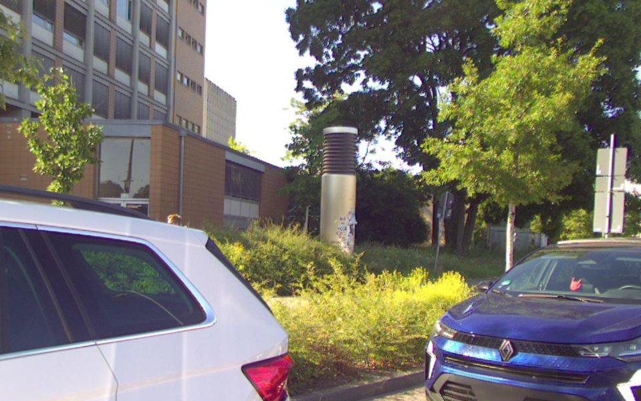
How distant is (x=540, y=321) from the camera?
5054 millimetres

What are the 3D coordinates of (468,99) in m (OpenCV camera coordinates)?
(2.35, -1.57, 11.67)

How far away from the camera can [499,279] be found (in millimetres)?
6489

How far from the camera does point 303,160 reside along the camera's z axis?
2309 cm

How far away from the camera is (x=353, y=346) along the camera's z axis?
7.05m

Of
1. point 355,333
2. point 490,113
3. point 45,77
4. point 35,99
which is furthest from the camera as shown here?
point 35,99

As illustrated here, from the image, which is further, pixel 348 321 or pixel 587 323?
pixel 348 321

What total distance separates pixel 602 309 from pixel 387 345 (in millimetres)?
2996

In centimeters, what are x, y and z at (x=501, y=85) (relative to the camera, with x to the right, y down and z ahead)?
(302, -187, 1234)

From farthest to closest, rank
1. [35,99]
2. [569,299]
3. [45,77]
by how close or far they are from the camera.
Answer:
1. [35,99]
2. [569,299]
3. [45,77]

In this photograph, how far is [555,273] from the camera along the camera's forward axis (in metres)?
7.31

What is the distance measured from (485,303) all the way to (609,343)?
958mm

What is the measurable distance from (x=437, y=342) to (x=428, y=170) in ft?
23.9

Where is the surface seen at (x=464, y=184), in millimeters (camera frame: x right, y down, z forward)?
(2478, -249, 12533)

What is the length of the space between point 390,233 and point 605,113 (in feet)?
45.6

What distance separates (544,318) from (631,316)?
591 millimetres

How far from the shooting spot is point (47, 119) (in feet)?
53.7

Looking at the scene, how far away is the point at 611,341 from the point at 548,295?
92cm

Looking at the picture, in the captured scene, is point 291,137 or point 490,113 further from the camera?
point 291,137

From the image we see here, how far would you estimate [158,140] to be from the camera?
22476 millimetres

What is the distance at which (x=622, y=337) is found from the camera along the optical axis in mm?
4786

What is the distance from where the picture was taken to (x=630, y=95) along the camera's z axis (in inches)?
1257

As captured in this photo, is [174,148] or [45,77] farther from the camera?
[174,148]
